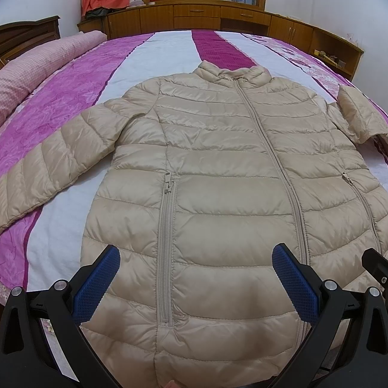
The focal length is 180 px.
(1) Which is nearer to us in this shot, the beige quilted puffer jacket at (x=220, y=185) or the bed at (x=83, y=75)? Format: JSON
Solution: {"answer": "beige quilted puffer jacket"}
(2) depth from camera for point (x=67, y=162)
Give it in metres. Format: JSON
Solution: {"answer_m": 0.21}
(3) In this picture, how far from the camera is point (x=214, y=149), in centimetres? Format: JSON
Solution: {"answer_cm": 22}
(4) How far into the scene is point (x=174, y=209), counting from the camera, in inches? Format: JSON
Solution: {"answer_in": 7}
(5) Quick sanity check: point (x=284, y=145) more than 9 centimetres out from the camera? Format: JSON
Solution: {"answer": true}
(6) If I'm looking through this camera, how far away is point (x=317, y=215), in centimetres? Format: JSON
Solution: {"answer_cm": 16}
